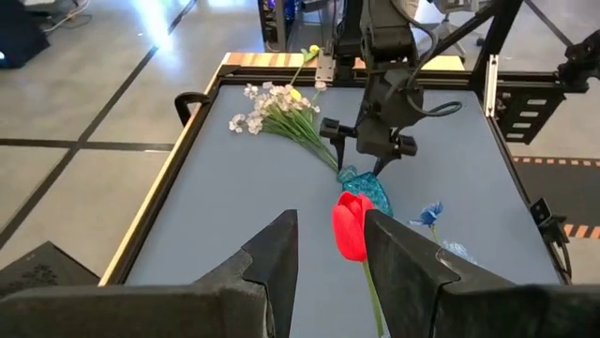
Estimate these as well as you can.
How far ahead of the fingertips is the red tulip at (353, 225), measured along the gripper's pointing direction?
8.0 centimeters forward.
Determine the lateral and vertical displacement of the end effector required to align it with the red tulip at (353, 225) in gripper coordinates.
Move 2.3 centimeters to the right and 4.6 centimeters down.
